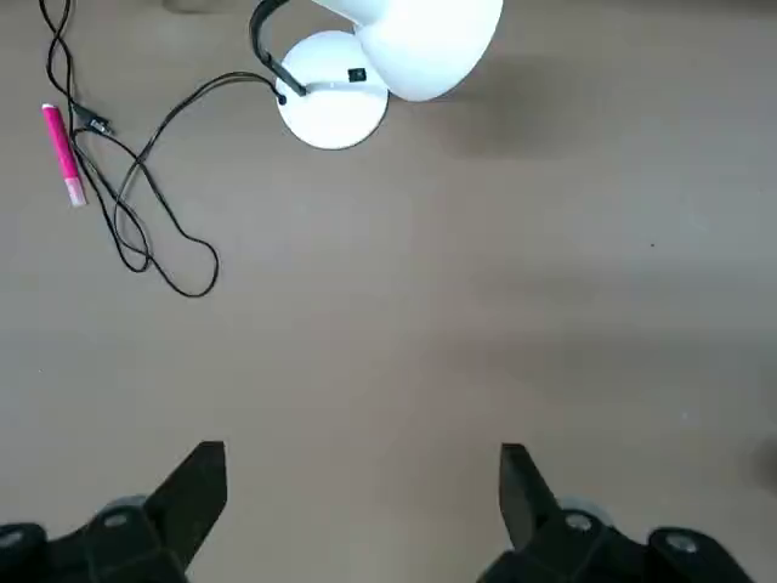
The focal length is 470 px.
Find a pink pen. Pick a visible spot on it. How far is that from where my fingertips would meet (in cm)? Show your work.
Where the fingertips would meet: pixel (365, 451), depth ~ 15.6 cm
Pink pen: pixel (68, 169), depth ~ 60.8 cm
Forward = object depth - fingertip depth = 60.8 - 15.6 = 45.2 cm
Right of the fingertips ~ -41.2 cm
Down from the fingertips ~ -21.9 cm
Straight-line distance = sqrt(forward**2 + right**2 + down**2) = sqrt(45.2**2 + (-41.2)**2 + (-21.9)**2) = 65.0 cm
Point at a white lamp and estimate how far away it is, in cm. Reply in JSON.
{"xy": [410, 49], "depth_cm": 30.1}
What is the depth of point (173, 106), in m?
0.599
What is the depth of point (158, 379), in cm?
64.4
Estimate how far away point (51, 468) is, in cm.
67.2
